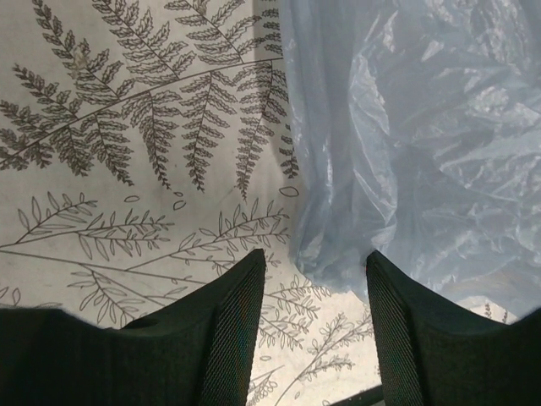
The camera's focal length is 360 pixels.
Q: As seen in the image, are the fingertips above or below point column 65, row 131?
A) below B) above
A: A
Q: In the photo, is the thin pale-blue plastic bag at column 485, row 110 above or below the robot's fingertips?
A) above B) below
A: A
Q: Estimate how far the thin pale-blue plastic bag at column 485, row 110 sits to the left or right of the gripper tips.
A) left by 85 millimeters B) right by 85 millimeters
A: B
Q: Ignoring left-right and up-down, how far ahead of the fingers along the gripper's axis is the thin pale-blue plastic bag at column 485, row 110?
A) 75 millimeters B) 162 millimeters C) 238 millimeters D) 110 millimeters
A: A
